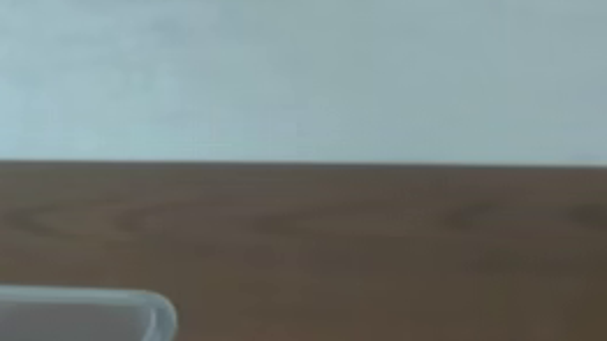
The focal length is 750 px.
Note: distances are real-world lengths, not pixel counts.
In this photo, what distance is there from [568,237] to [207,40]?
1.003ft

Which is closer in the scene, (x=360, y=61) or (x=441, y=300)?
(x=441, y=300)

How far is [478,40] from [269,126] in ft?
0.576

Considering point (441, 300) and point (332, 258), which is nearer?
point (441, 300)

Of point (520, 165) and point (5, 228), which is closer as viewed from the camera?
point (5, 228)

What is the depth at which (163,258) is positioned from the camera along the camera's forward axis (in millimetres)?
502

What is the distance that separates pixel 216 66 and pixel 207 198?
10.6 cm

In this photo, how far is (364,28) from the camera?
571mm

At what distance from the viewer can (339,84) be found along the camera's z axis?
1.941ft

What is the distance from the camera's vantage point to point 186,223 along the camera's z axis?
21.49 inches

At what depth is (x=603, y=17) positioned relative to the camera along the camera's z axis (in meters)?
0.543

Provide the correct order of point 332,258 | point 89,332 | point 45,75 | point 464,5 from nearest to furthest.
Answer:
point 89,332 → point 332,258 → point 464,5 → point 45,75

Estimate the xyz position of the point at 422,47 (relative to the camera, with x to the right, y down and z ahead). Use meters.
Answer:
(0.089, -0.091, 0.571)

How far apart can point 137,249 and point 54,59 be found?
0.668 feet

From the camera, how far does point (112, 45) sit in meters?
0.610

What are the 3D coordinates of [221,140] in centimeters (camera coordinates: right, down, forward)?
(-6.8, -2.4, 62.8)

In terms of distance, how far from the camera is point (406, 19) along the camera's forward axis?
56.5 cm

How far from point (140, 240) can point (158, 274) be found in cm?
5.3

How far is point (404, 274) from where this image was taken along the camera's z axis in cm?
46.6

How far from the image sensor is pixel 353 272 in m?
0.473

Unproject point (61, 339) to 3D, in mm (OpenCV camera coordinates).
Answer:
(-98, 69, 300)

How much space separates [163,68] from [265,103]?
86 mm

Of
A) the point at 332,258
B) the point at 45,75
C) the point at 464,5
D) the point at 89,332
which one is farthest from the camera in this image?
the point at 45,75
